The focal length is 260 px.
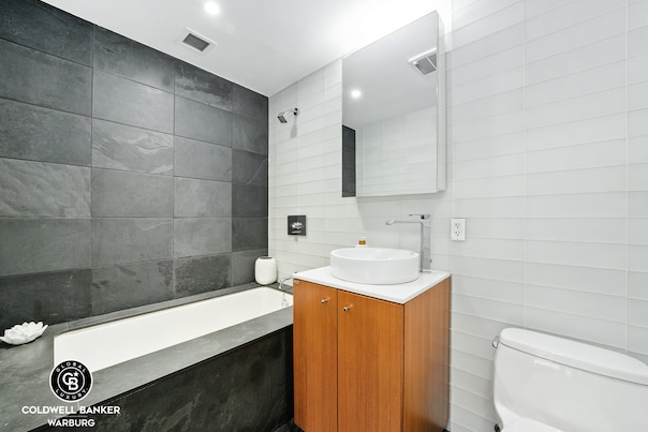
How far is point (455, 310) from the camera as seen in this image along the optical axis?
1.45 meters

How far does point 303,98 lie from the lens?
2378 millimetres

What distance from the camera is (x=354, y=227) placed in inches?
77.6

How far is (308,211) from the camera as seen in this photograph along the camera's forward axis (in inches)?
91.6

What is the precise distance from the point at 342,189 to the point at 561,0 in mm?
1496

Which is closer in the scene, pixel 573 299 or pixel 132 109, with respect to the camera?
pixel 573 299

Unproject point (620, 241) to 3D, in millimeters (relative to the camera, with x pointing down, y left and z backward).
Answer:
(107, -1229, -1029)

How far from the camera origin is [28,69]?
1569 millimetres

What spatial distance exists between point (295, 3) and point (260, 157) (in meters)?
1.38

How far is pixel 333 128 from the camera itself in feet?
6.98

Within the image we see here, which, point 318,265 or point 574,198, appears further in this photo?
point 318,265

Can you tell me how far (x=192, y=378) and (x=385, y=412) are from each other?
34.6 inches

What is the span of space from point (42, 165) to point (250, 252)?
1.53 meters

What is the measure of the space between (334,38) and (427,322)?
1.93 m

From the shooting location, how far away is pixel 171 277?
2.11 meters

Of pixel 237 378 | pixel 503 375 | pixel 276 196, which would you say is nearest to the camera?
pixel 503 375

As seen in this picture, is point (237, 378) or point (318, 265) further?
point (318, 265)

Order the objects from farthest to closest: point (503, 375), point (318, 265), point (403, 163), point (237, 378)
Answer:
point (318, 265), point (403, 163), point (237, 378), point (503, 375)

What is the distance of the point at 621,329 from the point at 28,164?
121 inches

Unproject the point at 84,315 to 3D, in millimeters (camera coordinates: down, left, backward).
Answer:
(658, 1572, -1739)

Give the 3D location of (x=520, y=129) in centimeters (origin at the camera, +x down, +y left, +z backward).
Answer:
(-43, -98, -126)

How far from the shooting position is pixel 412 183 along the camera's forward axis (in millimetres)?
1590

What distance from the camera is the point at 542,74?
1205 millimetres
